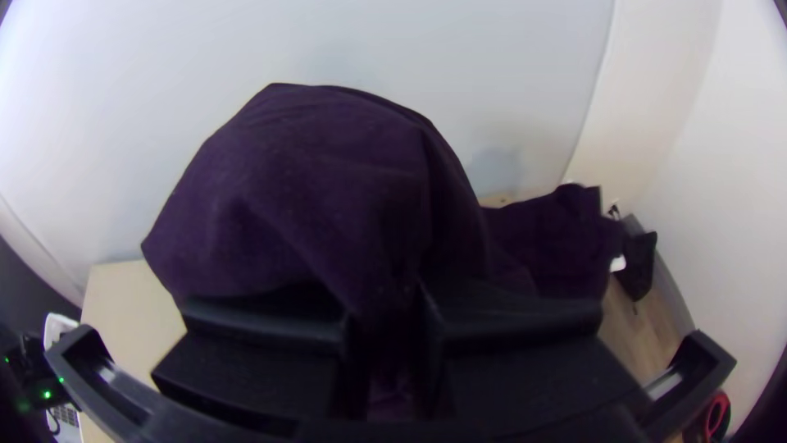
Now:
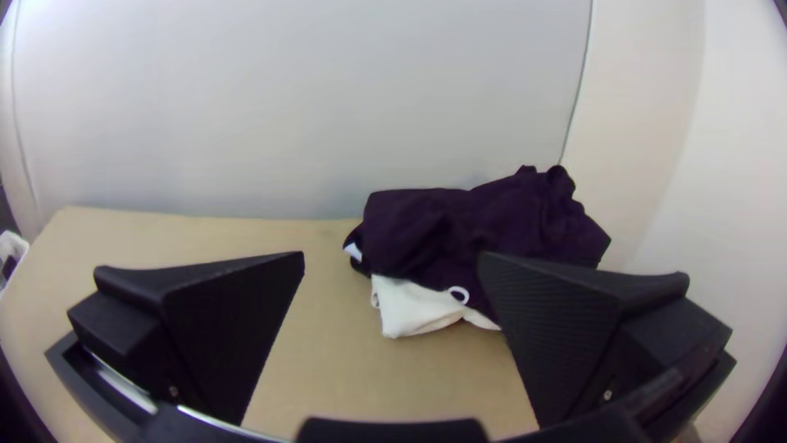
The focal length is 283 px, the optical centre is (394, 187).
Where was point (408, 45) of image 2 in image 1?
[416, 25]
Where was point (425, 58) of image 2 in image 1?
[439, 36]
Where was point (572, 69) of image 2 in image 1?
[602, 21]
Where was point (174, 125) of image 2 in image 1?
[170, 173]
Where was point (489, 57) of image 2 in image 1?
[514, 22]
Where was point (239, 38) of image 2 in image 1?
[205, 68]
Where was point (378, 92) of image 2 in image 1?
[388, 85]
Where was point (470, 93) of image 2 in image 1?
[494, 65]
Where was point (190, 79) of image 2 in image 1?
[168, 126]
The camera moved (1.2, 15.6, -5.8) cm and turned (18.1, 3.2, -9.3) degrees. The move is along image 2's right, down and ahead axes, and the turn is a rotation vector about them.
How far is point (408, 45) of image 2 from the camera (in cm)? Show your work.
Same point in image 1: (416, 25)
Lens distortion: too large to triangulate
Depth by eye ≈ 47.0 cm
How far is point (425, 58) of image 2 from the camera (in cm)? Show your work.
Same point in image 1: (439, 36)
Lens distortion: too large to triangulate
Depth by eye ≈ 48.8 cm
